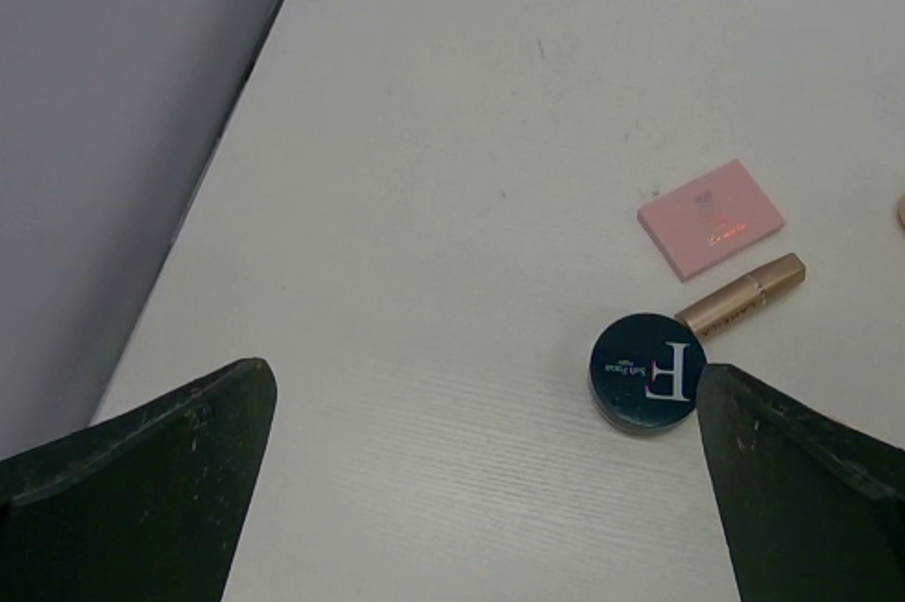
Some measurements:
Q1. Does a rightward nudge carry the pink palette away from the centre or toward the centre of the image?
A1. away from the centre

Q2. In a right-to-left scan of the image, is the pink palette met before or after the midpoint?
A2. before

